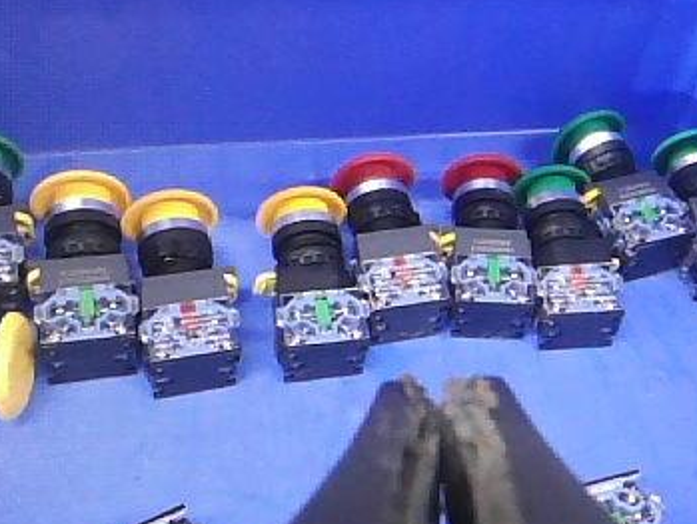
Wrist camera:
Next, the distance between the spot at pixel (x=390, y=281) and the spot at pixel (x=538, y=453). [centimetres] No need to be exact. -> 30 cm
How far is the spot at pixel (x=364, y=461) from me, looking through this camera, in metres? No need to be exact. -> 0.10 m
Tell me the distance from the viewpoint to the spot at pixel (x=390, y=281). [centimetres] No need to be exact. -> 40 cm
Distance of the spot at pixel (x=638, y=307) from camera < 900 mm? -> yes
